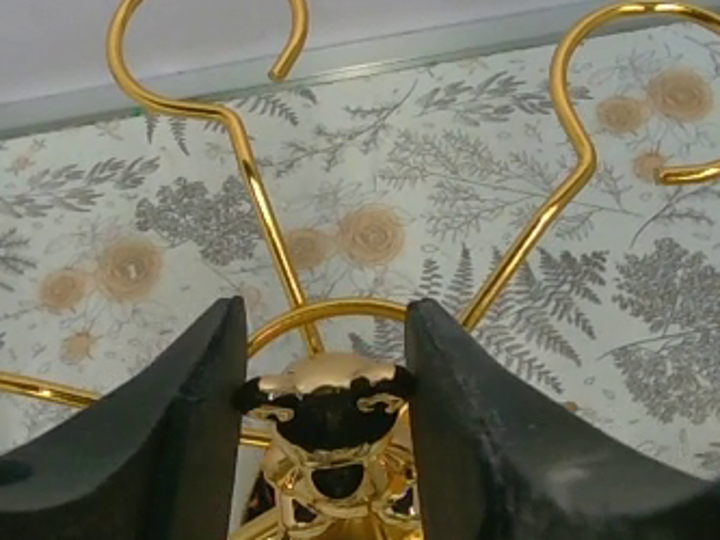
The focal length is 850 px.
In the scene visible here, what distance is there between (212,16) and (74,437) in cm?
48.5

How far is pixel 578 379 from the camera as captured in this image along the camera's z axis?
471mm

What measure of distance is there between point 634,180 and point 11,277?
38.3 centimetres

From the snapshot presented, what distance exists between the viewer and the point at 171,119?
54.7cm

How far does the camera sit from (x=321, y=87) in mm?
550

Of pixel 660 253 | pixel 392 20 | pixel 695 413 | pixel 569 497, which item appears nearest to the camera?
pixel 569 497

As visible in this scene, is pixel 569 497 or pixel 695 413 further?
pixel 695 413

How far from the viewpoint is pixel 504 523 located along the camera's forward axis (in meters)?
0.073

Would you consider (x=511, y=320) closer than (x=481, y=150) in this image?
Yes

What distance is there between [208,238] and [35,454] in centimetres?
43.6

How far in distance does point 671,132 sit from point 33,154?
407 mm

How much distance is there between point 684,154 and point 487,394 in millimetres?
463

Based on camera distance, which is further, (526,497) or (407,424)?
(407,424)

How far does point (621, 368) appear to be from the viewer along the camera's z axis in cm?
47.2

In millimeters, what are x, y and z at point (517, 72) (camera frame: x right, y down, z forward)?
(102, -129, 546)

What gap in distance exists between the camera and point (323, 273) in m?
0.502

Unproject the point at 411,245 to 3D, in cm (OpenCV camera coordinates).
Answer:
(3.1, -1.5, 50.5)

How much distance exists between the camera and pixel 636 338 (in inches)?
18.80

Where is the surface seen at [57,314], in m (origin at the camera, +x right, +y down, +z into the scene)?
(-0.180, 0.026, 0.501)

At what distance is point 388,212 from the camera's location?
1.686ft

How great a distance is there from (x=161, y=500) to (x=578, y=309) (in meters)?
0.427

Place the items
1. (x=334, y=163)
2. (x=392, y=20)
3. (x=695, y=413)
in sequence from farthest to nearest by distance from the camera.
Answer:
(x=392, y=20), (x=334, y=163), (x=695, y=413)

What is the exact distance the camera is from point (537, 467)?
3.08 inches
